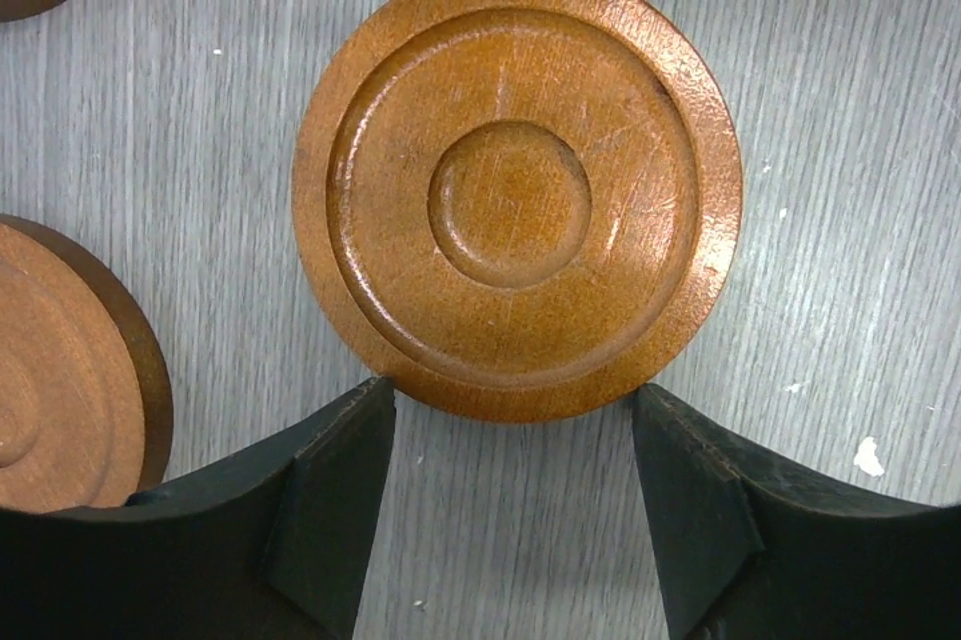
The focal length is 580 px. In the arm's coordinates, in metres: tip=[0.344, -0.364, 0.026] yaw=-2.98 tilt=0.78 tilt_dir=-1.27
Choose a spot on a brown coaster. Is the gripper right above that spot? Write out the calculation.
Brown coaster: pixel (519, 163)
Where the gripper would land: (512, 392)
Error right in the image ~ 0.003 m
Error up in the image ~ 0.057 m
Image right, in the arm's axes = (cos(yaw), sin(yaw)) = (cos(-2.98), sin(-2.98)) = (-0.987, -0.161)
Image up, in the arm's axes = (-sin(yaw), cos(yaw)) = (0.161, -0.987)
Move = error right * image right + error up * image up = 0.003 * (-0.987, -0.161) + 0.057 * (0.161, -0.987) = (0.006, -0.057) m
New position = tip + move = (0.344, -0.364) + (0.006, -0.057) = (0.350, -0.421) m
Length of the move = sqrt(0.006**2 + (-0.057)**2) = 0.057 m
Lined up (within 0.02 m)? 0.057 >= 0.02, so no
